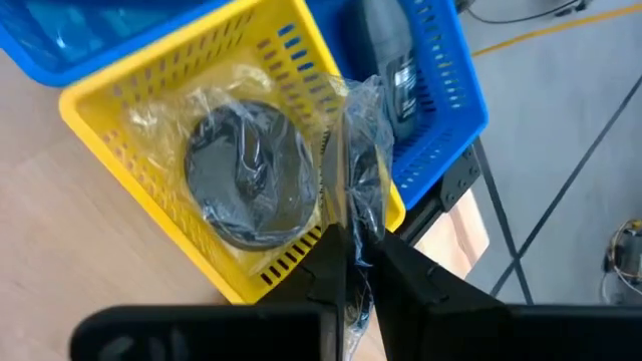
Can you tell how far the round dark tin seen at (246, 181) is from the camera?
194 mm
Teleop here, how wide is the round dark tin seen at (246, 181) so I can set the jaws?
75 mm
